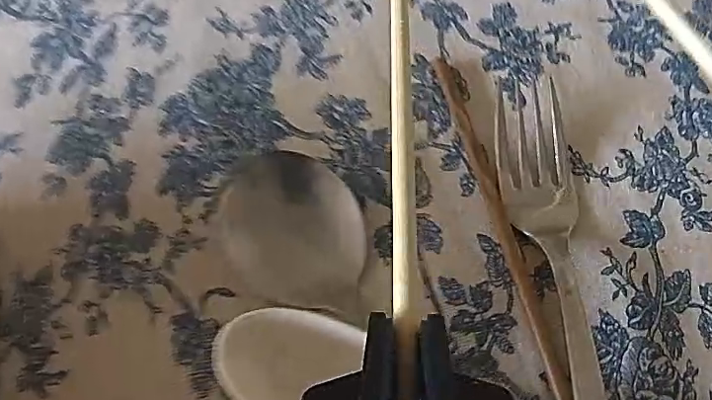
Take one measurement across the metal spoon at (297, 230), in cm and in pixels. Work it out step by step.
Actual size ≈ 5.0 cm
Edge pixels: (218, 210), (366, 248)
Size in the image = √((366 − 218)² + (248 − 210)²) = 153 px
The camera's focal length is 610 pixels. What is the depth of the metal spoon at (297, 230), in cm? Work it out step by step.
Depth = focal length × actual size / size in the image = 610 × 5.0 / 153 = 19.9 cm
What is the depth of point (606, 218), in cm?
20.0
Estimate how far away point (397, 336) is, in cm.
11.7
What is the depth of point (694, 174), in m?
0.212
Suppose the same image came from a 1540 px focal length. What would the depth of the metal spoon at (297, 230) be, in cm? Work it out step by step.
Depth = focal length × actual size / size in the image = 1540 × 5.0 / 153 = 50.3 cm
